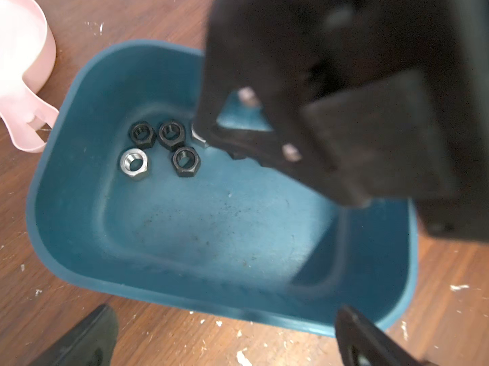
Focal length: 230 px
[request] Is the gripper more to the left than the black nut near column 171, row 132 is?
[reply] No
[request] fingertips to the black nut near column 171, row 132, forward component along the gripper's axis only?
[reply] 15.2 cm
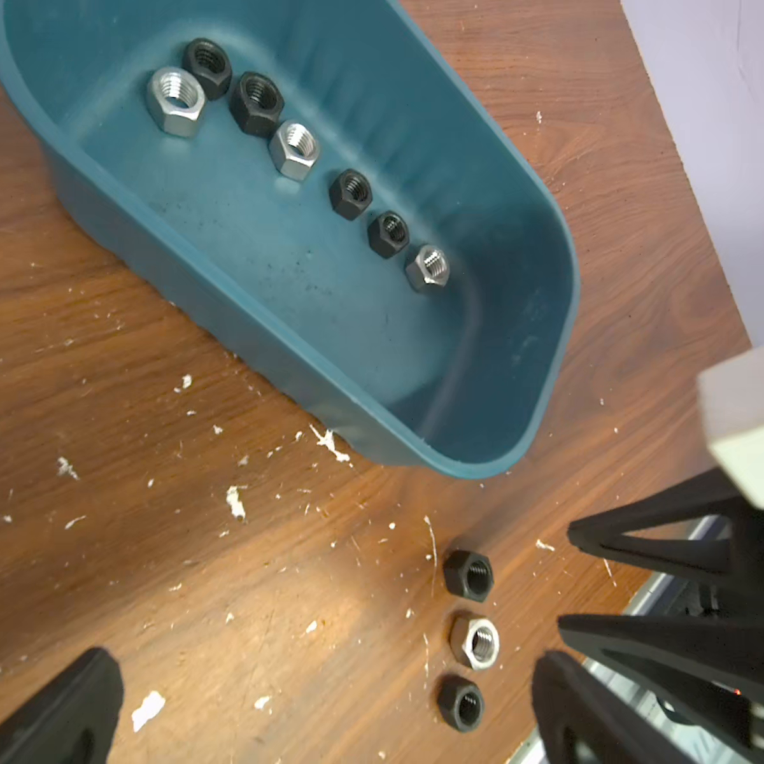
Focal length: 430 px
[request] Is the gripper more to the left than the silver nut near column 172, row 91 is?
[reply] No
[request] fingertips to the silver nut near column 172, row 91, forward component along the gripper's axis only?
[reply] 18.7 cm
